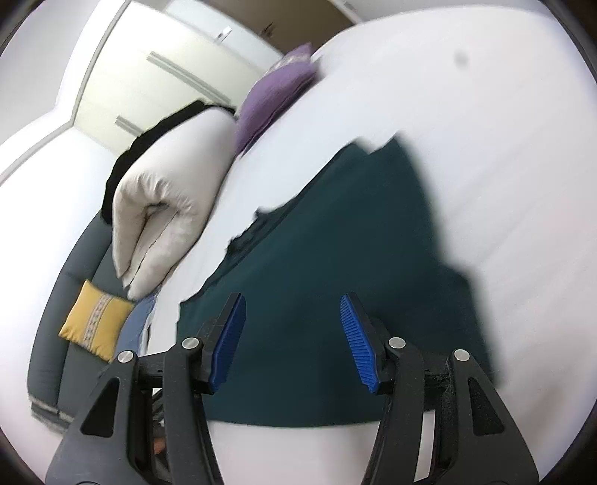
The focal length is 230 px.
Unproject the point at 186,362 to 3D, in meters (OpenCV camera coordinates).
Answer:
(-0.035, 0.038, 0.061)

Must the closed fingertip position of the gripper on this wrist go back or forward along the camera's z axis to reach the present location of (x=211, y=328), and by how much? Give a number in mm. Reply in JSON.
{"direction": "back", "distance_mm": 49}

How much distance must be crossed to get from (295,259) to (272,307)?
0.049 metres

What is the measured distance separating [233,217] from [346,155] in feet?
0.944

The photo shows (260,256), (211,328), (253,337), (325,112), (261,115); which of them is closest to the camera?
(211,328)

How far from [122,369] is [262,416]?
141mm

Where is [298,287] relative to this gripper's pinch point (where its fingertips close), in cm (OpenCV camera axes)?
(0.1, 0.1, 6.6)

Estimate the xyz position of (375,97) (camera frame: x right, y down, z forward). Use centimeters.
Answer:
(10.6, -19.4, 24.8)

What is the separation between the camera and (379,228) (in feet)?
0.529

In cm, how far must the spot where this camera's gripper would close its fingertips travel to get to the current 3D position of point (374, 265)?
5.9

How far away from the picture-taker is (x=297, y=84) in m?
0.511

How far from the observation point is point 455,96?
0.469ft

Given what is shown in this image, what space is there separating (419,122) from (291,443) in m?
0.289

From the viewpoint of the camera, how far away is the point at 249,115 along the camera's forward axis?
0.609 metres

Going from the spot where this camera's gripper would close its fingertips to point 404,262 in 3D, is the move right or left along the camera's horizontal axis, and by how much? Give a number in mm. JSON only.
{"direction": "right", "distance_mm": 66}

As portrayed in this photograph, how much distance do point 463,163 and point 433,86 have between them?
0.409 feet

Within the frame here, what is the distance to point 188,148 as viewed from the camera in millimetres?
652

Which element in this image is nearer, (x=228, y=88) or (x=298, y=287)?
(x=298, y=287)

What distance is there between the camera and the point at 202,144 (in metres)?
0.714

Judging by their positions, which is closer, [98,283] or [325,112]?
[325,112]

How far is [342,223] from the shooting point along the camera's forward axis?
0.625 feet

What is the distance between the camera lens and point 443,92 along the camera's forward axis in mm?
156

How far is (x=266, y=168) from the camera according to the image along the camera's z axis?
0.441 meters

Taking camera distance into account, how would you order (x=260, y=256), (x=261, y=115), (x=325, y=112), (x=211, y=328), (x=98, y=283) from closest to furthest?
(x=211, y=328), (x=260, y=256), (x=325, y=112), (x=261, y=115), (x=98, y=283)

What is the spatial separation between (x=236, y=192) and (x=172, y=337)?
374mm

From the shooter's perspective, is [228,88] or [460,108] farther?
[228,88]

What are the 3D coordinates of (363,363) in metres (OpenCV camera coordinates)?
(0.024, 0.042, 0.071)
